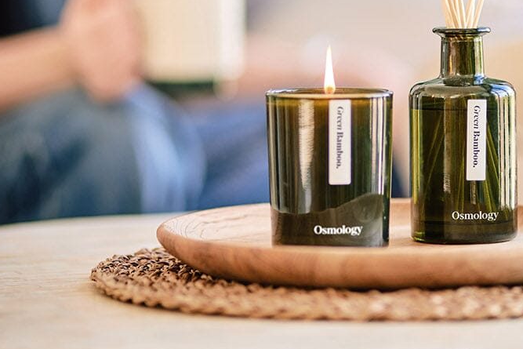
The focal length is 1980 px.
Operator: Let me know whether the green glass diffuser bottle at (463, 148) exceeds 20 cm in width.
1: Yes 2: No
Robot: 2
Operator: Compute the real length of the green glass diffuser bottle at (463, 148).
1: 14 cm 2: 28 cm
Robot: 1
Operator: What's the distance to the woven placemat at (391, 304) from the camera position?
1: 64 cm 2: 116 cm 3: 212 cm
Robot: 2
